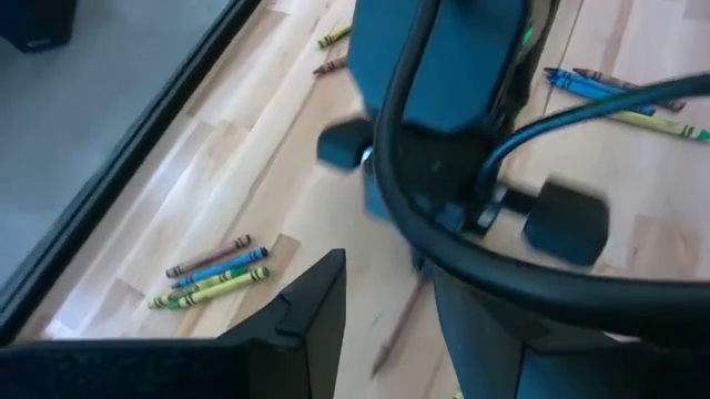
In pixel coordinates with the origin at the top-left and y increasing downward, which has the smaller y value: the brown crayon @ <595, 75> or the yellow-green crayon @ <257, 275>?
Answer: the brown crayon
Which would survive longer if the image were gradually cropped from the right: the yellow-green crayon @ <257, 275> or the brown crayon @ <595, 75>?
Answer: the yellow-green crayon
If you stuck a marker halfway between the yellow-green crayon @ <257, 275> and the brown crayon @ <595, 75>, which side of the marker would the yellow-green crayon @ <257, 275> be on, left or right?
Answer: left
